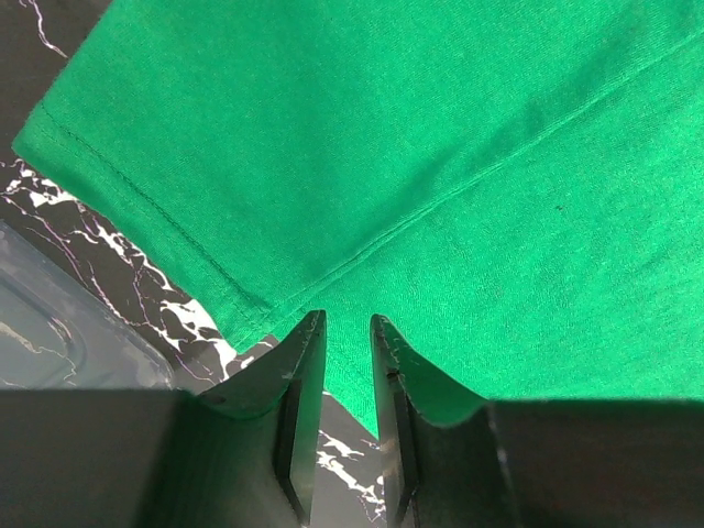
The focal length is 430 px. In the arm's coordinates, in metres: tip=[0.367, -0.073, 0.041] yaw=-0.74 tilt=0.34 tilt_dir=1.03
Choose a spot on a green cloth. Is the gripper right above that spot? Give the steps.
Green cloth: pixel (475, 171)
Spot straight below the gripper: (354, 278)
Error right in the image: about 0.040 m
Error up in the image: about 0.048 m
Image right, in the arm's axes = (cos(yaw), sin(yaw)) = (cos(-0.74), sin(-0.74)) = (0.738, -0.674)
Image up, in the arm's axes = (-sin(yaw), cos(yaw)) = (0.674, 0.738)
Move = error right * image right + error up * image up = 0.040 * (0.738, -0.674) + 0.048 * (0.674, 0.738) = (0.062, 0.008) m
Goal = tip + move = (0.367, -0.073) + (0.062, 0.008) = (0.429, -0.065) m
Length of the move = sqrt(0.062^2 + 0.008^2) = 0.063 m
Lined up (within 0.02 m)? 0.063 >= 0.02, so no
